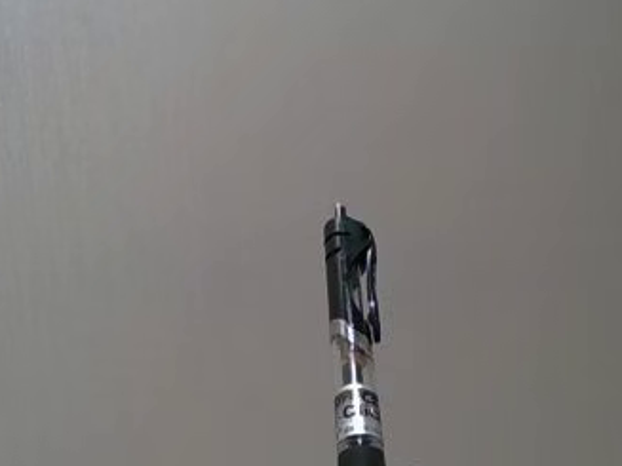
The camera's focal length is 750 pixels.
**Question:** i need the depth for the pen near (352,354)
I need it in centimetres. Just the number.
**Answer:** 17.3

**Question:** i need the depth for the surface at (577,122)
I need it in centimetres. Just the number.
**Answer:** 45.5

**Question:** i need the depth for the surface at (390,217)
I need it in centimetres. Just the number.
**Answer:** 39.5

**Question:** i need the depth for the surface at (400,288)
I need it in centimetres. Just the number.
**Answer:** 39.4

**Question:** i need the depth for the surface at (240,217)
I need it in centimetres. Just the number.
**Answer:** 36.2

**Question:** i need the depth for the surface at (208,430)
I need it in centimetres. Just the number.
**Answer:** 34.6

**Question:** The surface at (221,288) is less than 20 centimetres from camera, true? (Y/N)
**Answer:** N

